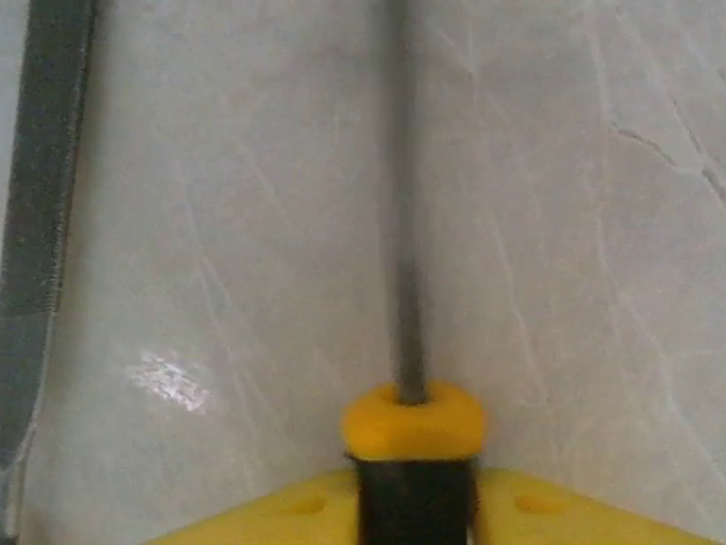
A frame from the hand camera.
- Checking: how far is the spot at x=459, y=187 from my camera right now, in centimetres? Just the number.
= 8.2
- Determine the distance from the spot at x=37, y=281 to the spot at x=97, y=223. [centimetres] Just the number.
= 1.1
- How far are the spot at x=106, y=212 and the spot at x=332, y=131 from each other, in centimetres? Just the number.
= 3.0
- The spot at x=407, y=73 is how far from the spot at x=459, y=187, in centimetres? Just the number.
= 1.5
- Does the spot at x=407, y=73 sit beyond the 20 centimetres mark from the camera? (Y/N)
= N
